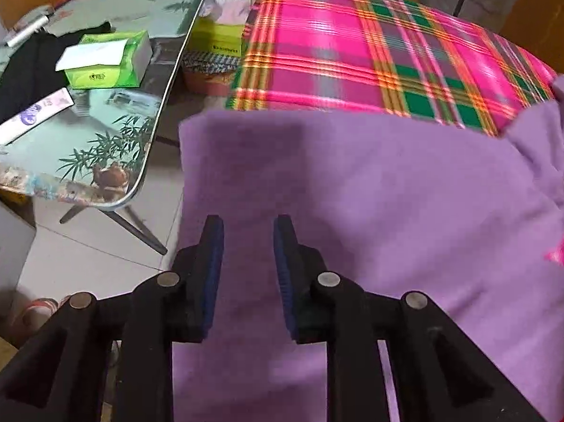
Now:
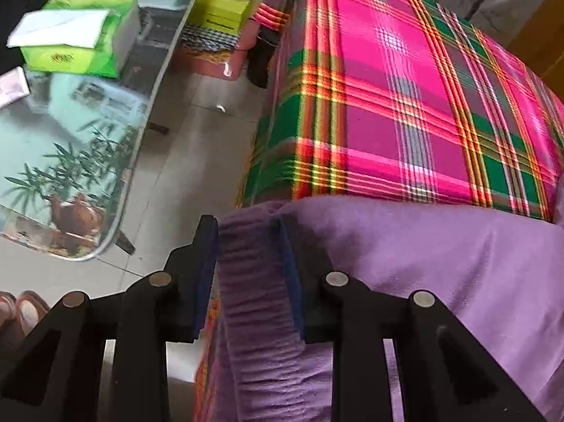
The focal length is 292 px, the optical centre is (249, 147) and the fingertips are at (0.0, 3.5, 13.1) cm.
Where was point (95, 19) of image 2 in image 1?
[118, 46]
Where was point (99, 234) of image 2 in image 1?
[128, 185]
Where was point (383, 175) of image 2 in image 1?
[295, 102]
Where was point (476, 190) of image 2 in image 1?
[390, 112]
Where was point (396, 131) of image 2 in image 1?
[312, 79]
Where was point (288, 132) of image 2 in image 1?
[233, 87]
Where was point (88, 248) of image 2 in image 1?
[120, 194]
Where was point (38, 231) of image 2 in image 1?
[83, 189]
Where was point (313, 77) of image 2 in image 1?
[253, 56]
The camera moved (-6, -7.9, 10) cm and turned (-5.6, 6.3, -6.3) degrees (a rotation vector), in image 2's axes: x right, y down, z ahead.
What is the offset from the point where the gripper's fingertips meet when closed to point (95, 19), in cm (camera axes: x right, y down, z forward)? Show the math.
Same point in image 1: (118, 46)
Lens distortion: large, but it has little effect on this depth
With the camera's turn undone = (118, 46) rotated by (5.6, -6.3, 6.3) degrees = (85, -12)
Parallax in y = -12 - 19 = -31 px
Pixels from centre = -12 - 147 = -159 px
Depth = (focal length × move down - pixels from centre × move ahead) / parallax = (292 × (-7.9) - (-159) × 10) / (-31) = (-2306.8 - (-1590)) / (-31) = -716.8 / (-31) = 23.1 cm
Right of the camera ≈ -14.8 cm
Down from the camera ≈ -12.2 cm
From the fingertips = (right, down, depth) - fingertips = (-14.8, -12.2, 23.1) - (0.0, 3.5, 13.1) = (-14.8, -15.7, 10.0) cm
Is that point where the fingertips would close? no
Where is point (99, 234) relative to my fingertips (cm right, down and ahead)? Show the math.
Same point in image 1: (128, 185)
Lens distortion: too large to triangulate
Depth by eye ≈ 22.2 cm
Right of the camera ≈ -13.1 cm
Down from the camera ≈ 7.6 cm
From the fingertips = (right, down, depth) - fingertips = (-13.1, 7.6, 22.2) - (0.0, 3.5, 13.1) = (-13.1, 4.1, 9.1) cm
Is that point where the fingertips would close? no
